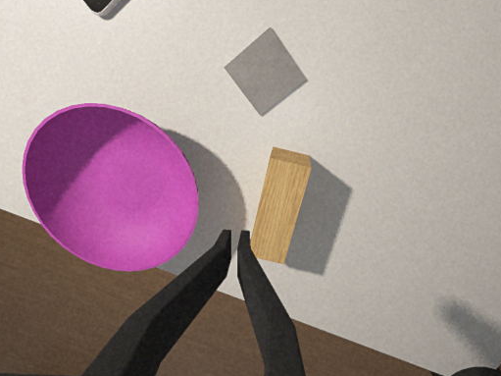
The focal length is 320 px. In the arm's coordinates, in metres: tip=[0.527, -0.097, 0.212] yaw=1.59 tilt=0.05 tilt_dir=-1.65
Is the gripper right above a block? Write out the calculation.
Block: pixel (279, 204)
Going straight down, the gripper lands at: (265, 159)
Offset right in the picture ~ 0.019 m
Offset up in the picture ~ -0.032 m
Picture right, in the arm's axes = (cos(yaw), sin(yaw)) = (cos(1.59), sin(1.59)) = (-0.019, 1.000)
Picture up, in the arm's axes = (-sin(yaw), cos(yaw)) = (-1.000, -0.019)
Move = offset right * picture right + offset up * picture up = 0.019 * (-0.019, 1.000) + (-0.032) * (-1.000, -0.019) = (0.032, 0.020) m
New position = tip + move = (0.527, -0.097) + (0.032, 0.020) = (0.559, -0.077) m
Distance to move = sqrt(0.032**2 + 0.020**2) = 0.038 m
Lined up (within 0.02 m)? 0.038 >= 0.02, so no
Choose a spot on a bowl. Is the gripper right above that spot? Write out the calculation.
Bowl: pixel (110, 187)
Going straight down, the gripper lands at: (265, 159)
Offset right in the picture ~ -0.177 m
Offset up in the picture ~ -0.042 m
Picture right, in the arm's axes = (cos(yaw), sin(yaw)) = (cos(1.59), sin(1.59)) = (-0.019, 1.000)
Picture up, in the arm's axes = (-sin(yaw), cos(yaw)) = (-1.000, -0.019)
Move = offset right * picture right + offset up * picture up = -0.177 * (-0.019, 1.000) + (-0.042) * (-1.000, -0.019) = (0.045, -0.176) m
New position = tip + move = (0.527, -0.097) + (0.045, -0.176) = (0.572, -0.273) m
Distance to move = sqrt(0.045**2 + (-0.176)**2) = 0.182 m
Lined up (within 0.02 m)? 0.182 >= 0.02, so no
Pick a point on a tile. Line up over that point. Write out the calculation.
Tile: pixel (265, 72)
Going straight down, the gripper lands at: (265, 159)
Offset right in the picture ~ -0.002 m
Offset up in the picture ~ 0.087 m
Picture right, in the arm's axes = (cos(yaw), sin(yaw)) = (cos(1.59), sin(1.59)) = (-0.019, 1.000)
Picture up, in the arm's axes = (-sin(yaw), cos(yaw)) = (-1.000, -0.019)
Move = offset right * picture right + offset up * picture up = -0.002 * (-0.019, 1.000) + 0.087 * (-1.000, -0.019) = (-0.087, -0.004) m
New position = tip + move = (0.527, -0.097) + (-0.087, -0.004) = (0.440, -0.101) m
Distance to move = sqrt((-0.087)**2 + (-0.004)**2) = 0.087 m
Lined up already (within 0.02 m)? 0.087 >= 0.02, so no
